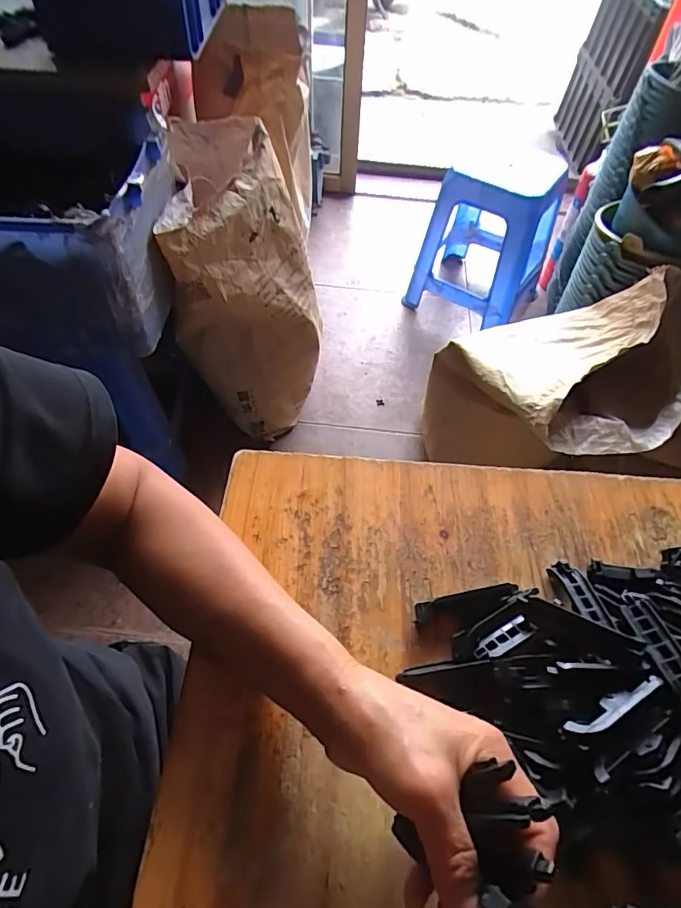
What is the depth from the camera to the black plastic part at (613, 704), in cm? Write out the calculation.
Opposite edges: (575, 733), (659, 678)
Real span parallel to the image plane ≈ 5.8 cm
Apparent span = √((659 − 575)² + (733 − 678)²) = 100 px
Focal length ≈ 490 px
Distance = focal length × real span ÷ apparent span = 490 × 5.8 ÷ 100 = 28.4 cm
